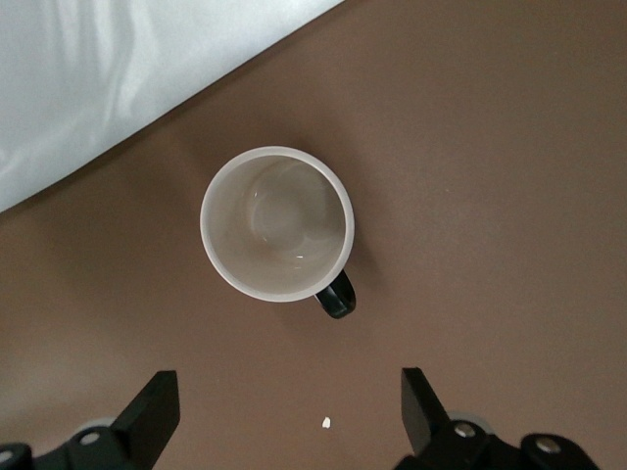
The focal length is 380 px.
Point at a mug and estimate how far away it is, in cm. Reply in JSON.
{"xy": [278, 223], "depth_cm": 31.8}
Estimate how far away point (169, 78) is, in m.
0.31
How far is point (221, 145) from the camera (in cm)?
31.3
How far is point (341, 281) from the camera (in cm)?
26.3
